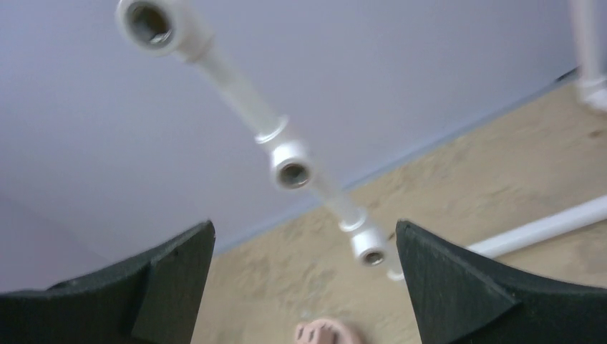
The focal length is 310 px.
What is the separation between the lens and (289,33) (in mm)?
516

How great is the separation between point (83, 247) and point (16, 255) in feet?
0.457

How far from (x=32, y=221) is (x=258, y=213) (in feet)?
1.788

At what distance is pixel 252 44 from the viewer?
0.525 metres

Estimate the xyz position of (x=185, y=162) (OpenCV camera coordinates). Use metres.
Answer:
(-0.268, -0.030, 0.670)

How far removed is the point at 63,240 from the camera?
2.549ft

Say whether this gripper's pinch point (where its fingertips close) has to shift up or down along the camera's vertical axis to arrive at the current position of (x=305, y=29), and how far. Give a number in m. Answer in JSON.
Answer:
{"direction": "up", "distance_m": 0.269}

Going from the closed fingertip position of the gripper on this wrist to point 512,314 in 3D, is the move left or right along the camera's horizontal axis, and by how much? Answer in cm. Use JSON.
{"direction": "right", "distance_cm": 4.6}

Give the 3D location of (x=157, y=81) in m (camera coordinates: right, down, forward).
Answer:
(-0.276, -0.172, 0.560)

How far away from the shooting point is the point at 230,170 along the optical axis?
68.4 cm

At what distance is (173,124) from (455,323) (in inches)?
24.64

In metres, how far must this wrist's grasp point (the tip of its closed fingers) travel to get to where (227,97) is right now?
0.154

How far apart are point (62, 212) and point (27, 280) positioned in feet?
0.524

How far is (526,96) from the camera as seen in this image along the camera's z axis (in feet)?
1.905

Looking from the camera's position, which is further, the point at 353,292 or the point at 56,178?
the point at 56,178

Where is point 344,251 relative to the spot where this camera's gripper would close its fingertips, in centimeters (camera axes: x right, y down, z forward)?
(6.7, 11.2, 42.3)

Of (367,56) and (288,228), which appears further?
(288,228)

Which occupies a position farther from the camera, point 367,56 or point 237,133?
point 237,133

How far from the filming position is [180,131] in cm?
62.3

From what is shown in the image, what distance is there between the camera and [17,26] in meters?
0.500

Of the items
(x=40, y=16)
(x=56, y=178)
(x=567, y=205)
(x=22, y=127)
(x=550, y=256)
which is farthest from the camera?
(x=56, y=178)

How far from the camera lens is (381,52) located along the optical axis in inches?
21.22

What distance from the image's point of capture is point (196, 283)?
12.7 centimetres

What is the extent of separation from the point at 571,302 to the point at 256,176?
665mm

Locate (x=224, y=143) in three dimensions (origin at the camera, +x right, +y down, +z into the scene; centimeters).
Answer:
(-17.6, -6.7, 64.3)

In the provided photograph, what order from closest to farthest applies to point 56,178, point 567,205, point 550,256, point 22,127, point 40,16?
1. point 550,256
2. point 567,205
3. point 40,16
4. point 22,127
5. point 56,178

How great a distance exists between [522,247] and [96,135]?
0.761 metres
